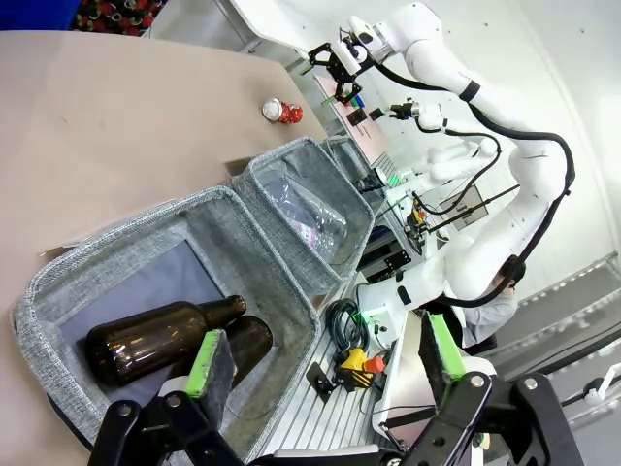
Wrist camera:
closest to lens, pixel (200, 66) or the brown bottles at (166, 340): the brown bottles at (166, 340)
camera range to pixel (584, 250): 128.7 inches
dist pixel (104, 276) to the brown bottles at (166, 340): 3.7 inches
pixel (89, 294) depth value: 11.0 inches
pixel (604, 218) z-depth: 118.7 inches
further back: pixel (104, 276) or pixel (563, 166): pixel (563, 166)
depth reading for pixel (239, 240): 16.9 inches
